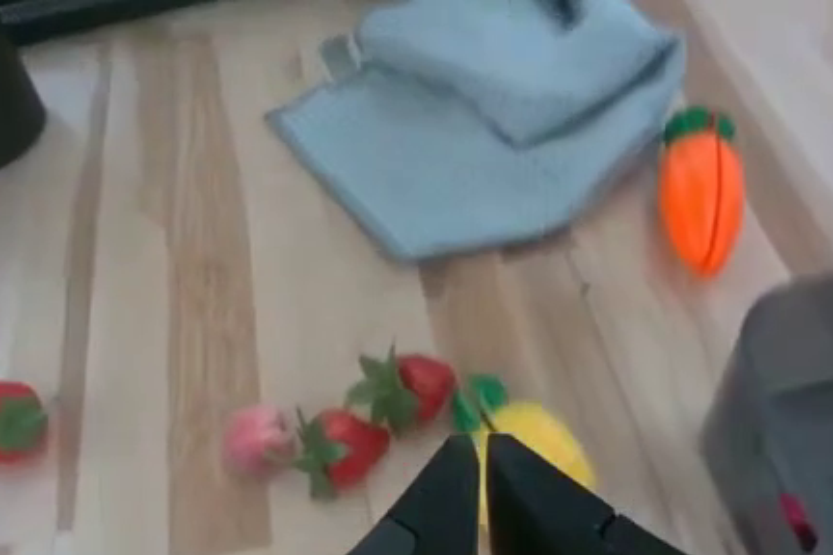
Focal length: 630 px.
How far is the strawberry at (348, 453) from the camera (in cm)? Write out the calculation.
True size ≈ 3.5 cm
Endpoints: (301, 453), (384, 453)
Apparent size = 384 - 301 = 83 px
Distance = focal length × true size / apparent size = 630 × 3.5 / 83 = 26.6 cm
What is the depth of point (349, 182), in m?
0.351
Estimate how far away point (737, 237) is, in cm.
31.5
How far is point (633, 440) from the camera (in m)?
0.272
